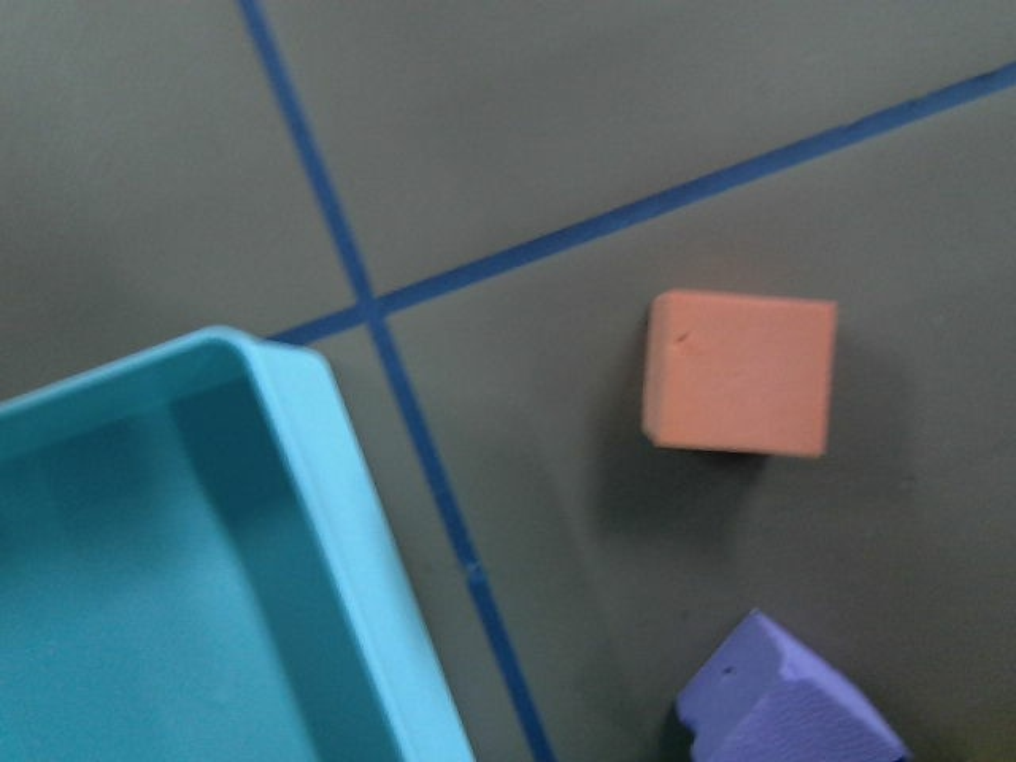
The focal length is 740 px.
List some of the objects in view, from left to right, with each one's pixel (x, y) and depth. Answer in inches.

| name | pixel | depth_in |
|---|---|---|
| blue plastic bin | [199, 559] | 14.4 |
| orange cube | [726, 372] | 11.3 |
| purple block | [762, 696] | 11.8 |

